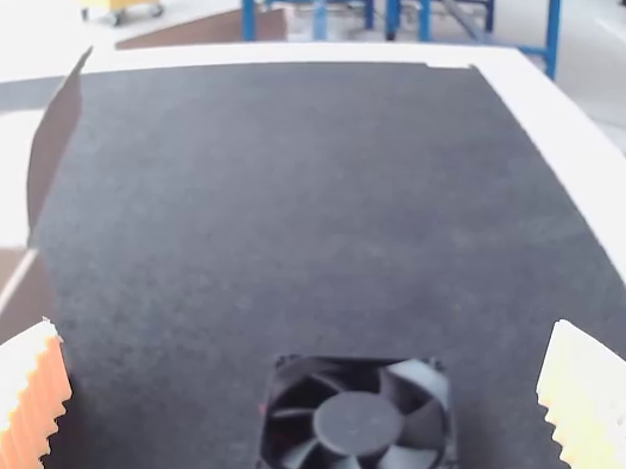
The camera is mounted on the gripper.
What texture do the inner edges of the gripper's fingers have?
Ridged, like teeth

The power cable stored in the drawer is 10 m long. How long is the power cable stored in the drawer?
The power cable is 10 m long.

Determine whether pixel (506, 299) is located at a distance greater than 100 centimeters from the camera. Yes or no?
No

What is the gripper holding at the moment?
The gripper isn't holding anything.

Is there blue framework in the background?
Yes, there is blue framework at the top of the photo.

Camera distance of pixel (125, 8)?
507.3 centimeters

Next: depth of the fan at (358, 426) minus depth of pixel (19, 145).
-8.1 centimeters

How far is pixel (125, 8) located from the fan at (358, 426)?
542.2 centimeters

